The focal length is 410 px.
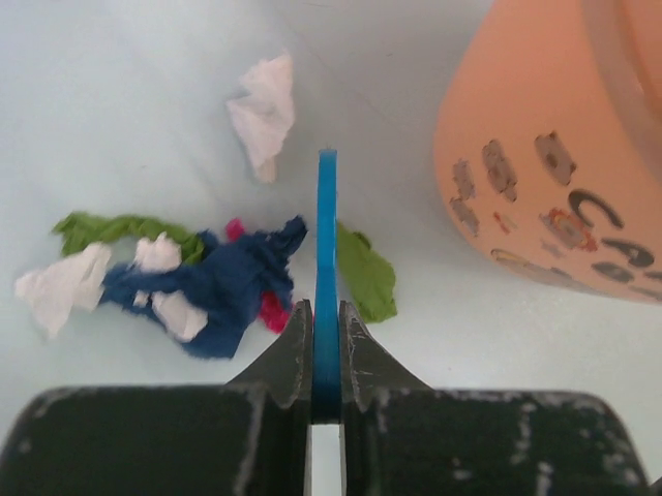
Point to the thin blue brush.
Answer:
[328,238]

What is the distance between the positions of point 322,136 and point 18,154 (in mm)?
250

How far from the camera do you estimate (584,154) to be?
13.2 cm

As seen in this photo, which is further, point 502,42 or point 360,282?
point 360,282

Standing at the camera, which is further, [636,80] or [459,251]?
[459,251]

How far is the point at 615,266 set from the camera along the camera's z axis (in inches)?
6.25

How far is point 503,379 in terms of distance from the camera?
1.079 ft

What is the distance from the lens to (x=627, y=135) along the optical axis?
11.3 cm

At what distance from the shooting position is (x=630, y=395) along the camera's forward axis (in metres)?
0.331

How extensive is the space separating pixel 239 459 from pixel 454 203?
0.866ft

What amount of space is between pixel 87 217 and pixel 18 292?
0.082 m

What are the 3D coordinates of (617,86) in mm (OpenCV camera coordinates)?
(77, -45, 109)

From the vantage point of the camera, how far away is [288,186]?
0.332 meters

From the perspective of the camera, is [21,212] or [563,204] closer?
[563,204]

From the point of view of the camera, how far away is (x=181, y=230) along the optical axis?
321 millimetres

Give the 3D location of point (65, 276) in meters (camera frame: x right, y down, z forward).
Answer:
(-0.201, 0.019, 0.299)

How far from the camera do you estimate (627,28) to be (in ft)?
0.335

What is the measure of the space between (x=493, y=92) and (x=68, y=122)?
1.081 feet
